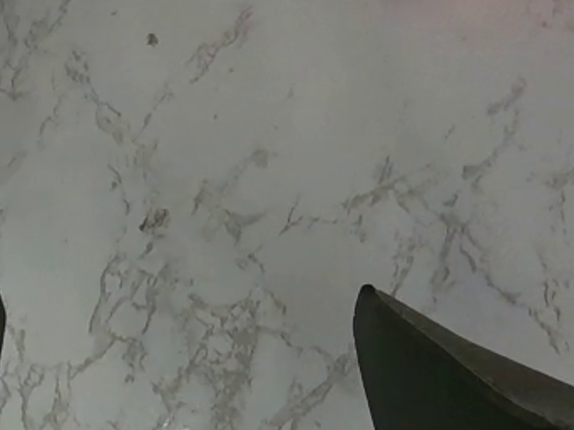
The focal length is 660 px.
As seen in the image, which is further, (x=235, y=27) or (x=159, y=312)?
(x=235, y=27)

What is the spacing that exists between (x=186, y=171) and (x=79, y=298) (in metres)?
0.069

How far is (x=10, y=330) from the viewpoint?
267 mm

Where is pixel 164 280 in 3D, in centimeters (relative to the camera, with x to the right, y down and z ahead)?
(-4.9, 2.6, 25.7)

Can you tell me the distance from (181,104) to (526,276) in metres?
0.147

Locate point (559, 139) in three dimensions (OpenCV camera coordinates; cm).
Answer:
(9.1, -2.5, 23.7)

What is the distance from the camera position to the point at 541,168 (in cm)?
23.6

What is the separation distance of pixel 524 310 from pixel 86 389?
0.163 meters

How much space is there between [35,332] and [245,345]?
0.092 metres

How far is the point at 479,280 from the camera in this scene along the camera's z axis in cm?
23.1

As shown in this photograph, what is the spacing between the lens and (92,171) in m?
0.277

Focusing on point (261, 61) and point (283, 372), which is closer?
point (283, 372)

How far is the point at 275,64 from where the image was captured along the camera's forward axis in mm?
269

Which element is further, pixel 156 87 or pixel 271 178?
pixel 156 87

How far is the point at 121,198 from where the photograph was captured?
0.270 meters

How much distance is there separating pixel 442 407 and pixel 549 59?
17.5 cm

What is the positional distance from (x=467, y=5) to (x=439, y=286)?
10.6 cm

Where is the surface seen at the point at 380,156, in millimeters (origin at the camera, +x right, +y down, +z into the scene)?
(34, -22, 249)

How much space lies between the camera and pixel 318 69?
264 millimetres

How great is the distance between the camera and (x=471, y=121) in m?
0.245

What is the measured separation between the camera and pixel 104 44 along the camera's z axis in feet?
0.958
